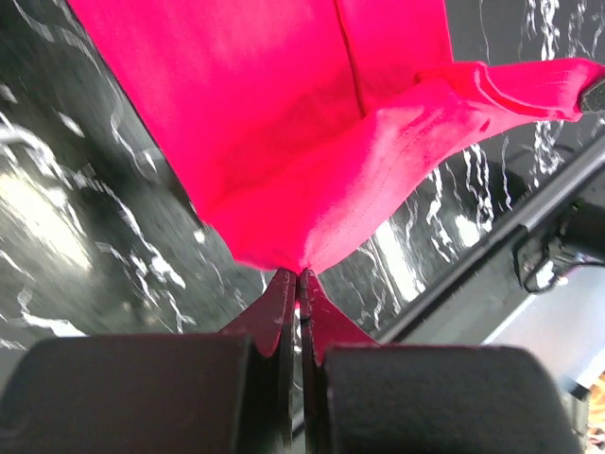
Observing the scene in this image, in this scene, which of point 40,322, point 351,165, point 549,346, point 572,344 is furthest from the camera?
point 572,344

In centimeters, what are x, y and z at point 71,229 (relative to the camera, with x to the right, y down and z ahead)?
(-13.1, -0.1, 20.5)

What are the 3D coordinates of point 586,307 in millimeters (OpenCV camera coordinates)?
(481, 132, 619)

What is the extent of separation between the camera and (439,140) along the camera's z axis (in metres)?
0.18

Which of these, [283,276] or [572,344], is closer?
[283,276]

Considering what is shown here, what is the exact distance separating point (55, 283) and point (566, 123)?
508mm

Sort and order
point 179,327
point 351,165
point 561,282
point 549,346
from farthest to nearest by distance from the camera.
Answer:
point 549,346 → point 561,282 → point 179,327 → point 351,165

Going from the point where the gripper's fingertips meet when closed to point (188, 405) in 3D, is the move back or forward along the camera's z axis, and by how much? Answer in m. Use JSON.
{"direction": "back", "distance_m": 0.115}

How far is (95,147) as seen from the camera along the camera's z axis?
198mm

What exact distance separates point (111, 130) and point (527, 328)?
577 mm

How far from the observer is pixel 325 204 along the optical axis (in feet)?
0.49

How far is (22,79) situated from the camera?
0.17 m

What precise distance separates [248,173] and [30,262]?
133 millimetres

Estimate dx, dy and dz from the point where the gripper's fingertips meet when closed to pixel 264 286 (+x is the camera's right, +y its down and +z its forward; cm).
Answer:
(-2.8, 2.3, 13.4)

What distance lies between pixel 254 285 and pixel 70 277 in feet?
0.39

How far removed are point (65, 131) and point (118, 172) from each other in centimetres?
3.2

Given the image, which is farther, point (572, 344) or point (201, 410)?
point (572, 344)

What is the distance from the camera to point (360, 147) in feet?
0.55

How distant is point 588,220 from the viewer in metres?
0.44

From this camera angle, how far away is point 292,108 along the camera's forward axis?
24.1cm

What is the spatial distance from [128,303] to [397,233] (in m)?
0.23

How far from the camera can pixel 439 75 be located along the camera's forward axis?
7.42 inches

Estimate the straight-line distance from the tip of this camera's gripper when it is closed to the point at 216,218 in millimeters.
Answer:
104

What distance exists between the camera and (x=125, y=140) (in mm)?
204

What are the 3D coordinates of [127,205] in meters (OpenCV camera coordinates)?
(-0.104, -0.015, 0.215)

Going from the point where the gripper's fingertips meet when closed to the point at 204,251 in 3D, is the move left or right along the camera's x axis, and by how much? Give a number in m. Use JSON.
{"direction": "left", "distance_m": 0.065}

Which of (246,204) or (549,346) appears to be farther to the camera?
(549,346)
